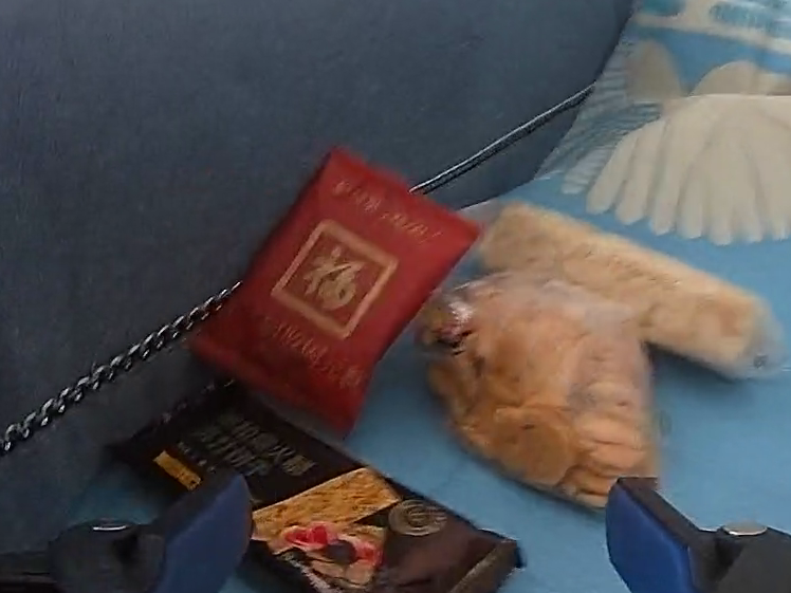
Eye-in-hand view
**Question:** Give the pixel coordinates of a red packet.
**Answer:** column 336, row 288

